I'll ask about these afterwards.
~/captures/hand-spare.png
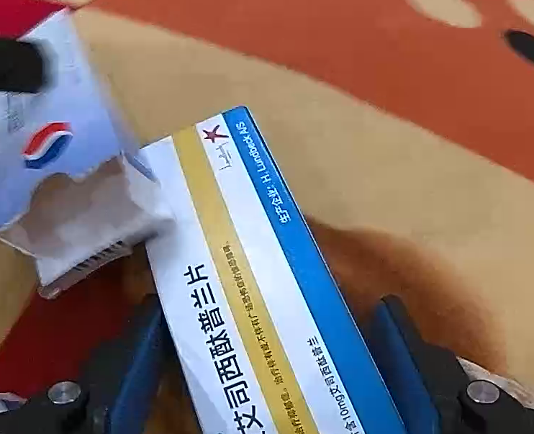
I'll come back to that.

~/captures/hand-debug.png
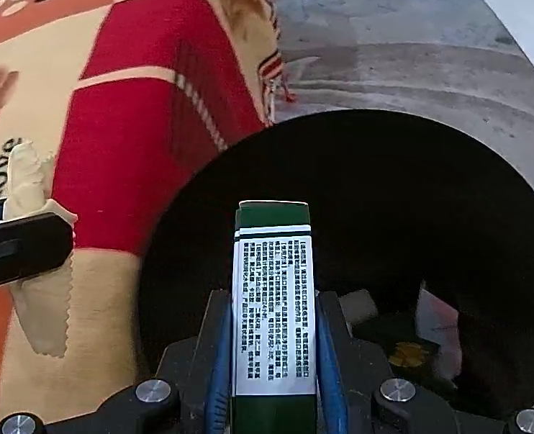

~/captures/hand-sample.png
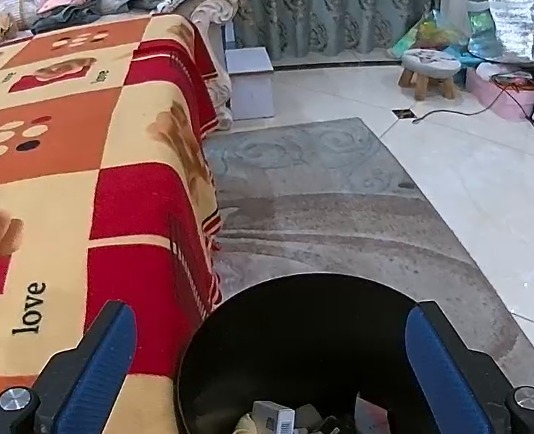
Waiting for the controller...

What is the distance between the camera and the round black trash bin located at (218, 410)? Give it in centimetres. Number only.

36.6

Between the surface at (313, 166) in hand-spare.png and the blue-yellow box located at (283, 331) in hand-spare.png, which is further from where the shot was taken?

surface at (313, 166) in hand-spare.png

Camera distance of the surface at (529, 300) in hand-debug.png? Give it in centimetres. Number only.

18.7

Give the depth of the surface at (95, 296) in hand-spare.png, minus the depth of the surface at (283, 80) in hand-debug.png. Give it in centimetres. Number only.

-87.3

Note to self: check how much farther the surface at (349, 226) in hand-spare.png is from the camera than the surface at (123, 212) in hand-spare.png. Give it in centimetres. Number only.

2.5

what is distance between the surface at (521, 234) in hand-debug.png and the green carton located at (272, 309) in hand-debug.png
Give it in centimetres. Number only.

15.6

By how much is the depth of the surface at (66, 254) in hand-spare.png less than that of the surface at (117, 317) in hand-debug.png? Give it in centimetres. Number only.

7.5

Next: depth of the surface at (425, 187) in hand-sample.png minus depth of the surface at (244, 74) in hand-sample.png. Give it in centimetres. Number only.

-28.4

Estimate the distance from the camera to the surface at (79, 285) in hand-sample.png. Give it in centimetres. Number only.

33.7

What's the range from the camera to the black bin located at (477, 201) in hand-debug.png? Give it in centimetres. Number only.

22.8

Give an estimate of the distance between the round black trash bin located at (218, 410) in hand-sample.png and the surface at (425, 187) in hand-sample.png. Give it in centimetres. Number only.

106.4

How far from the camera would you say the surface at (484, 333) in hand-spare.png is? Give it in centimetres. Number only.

12.0

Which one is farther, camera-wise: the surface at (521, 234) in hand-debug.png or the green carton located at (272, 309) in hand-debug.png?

surface at (521, 234) in hand-debug.png

